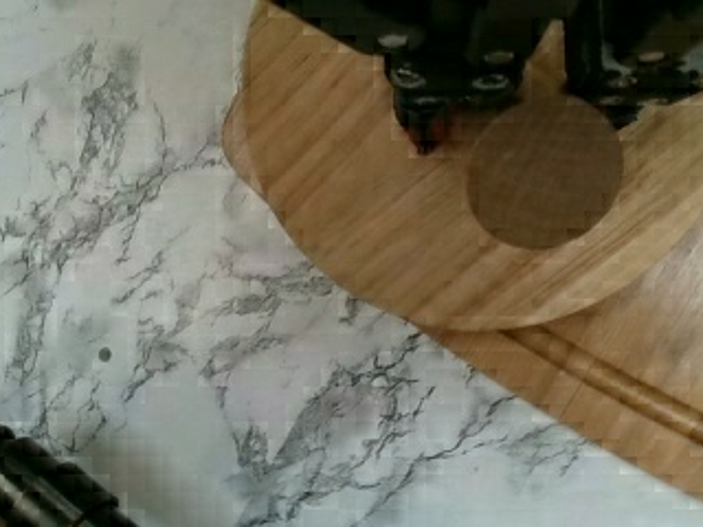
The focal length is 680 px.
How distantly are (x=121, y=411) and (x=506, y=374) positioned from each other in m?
0.166

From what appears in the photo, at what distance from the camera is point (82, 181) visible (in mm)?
311

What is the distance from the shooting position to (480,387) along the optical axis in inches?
9.89

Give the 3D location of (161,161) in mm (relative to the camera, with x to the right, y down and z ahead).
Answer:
(-83, -45, 299)

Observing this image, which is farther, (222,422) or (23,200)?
(23,200)

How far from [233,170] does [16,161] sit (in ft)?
0.405

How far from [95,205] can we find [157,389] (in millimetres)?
87

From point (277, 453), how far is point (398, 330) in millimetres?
70

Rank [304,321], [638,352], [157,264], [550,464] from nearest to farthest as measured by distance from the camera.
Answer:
[638,352] < [550,464] < [304,321] < [157,264]

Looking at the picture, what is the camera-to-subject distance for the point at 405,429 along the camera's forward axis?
10.16 inches

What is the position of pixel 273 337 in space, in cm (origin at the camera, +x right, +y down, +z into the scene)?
(-3.2, 3.0, 27.7)

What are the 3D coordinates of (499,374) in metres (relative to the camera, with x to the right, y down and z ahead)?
(0.051, 0.038, 0.233)

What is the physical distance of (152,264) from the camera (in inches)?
11.68

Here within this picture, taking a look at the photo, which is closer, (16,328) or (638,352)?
(638,352)

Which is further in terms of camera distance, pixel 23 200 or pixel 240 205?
pixel 23 200

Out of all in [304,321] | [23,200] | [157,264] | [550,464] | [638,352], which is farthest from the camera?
[23,200]

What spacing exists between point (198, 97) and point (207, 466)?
0.156 metres

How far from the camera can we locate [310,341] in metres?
0.272

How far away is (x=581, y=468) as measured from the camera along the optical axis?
239 mm

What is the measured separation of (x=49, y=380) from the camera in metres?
0.308

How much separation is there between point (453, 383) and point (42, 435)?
185mm

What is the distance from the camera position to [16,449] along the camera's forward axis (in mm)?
213

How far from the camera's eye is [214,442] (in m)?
0.281
